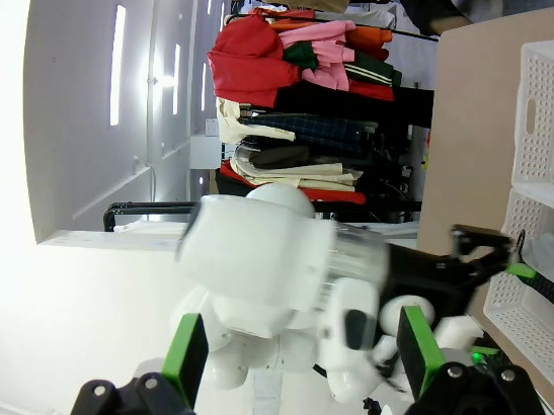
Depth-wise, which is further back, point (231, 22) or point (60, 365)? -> Point (60, 365)
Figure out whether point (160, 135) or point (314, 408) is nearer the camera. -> Point (314, 408)
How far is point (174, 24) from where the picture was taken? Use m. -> 4.04 m
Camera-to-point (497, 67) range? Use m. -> 0.57 m
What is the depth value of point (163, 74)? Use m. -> 3.86 m
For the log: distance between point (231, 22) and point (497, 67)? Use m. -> 1.43 m
